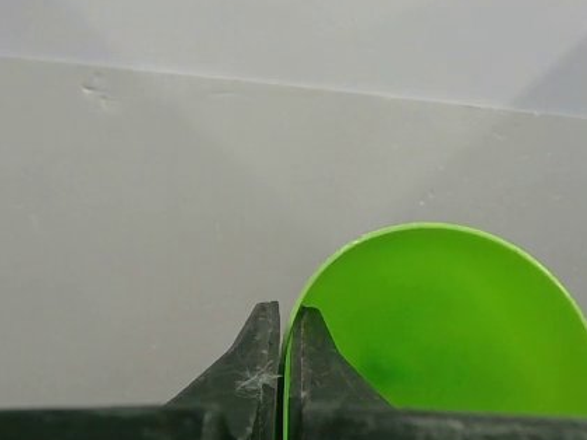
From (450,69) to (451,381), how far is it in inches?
21.96

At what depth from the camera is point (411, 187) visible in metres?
0.679

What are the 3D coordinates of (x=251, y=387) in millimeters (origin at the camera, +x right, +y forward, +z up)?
(-7, 88, -27)

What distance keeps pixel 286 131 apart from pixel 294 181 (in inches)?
2.24

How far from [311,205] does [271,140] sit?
0.089 m

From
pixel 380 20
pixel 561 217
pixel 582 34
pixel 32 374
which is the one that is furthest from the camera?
pixel 561 217

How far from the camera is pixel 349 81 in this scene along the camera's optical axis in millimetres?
625

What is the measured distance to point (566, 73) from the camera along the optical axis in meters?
0.719

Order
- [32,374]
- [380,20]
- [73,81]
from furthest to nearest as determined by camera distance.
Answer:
[380,20] > [32,374] > [73,81]

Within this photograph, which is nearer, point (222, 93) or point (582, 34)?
point (222, 93)

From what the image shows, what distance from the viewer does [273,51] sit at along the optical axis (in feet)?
1.936

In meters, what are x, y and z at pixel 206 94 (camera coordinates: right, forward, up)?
(-0.090, 0.575, 0.129)

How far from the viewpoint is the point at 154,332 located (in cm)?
60.5

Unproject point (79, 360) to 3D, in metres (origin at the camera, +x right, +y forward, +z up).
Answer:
(-0.232, 0.581, -0.152)

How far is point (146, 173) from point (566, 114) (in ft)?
1.789

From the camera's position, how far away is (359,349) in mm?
177

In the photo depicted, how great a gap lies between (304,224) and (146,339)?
0.221m

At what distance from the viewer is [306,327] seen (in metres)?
0.123

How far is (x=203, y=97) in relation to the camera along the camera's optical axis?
0.574 meters

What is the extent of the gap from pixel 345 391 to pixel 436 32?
63.0 cm

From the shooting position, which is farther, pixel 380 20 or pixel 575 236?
pixel 575 236

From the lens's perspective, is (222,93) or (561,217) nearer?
(222,93)

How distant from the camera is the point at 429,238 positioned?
147 mm
